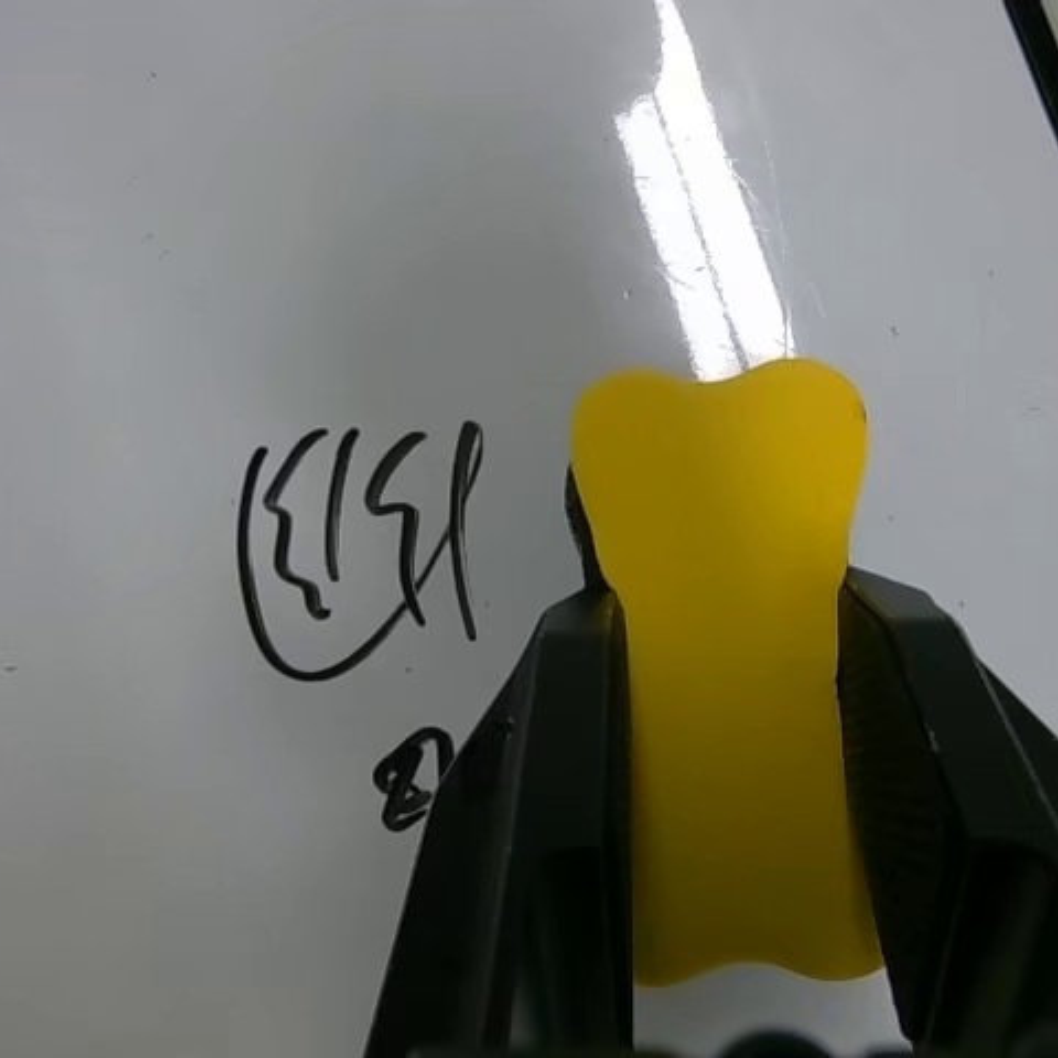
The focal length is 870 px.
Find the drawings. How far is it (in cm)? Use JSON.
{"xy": [362, 563], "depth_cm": 11.9}
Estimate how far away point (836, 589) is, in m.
0.09
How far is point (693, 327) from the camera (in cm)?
12.0
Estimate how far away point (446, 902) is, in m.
0.06
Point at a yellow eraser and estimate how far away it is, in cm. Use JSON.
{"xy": [724, 662], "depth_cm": 8.8}
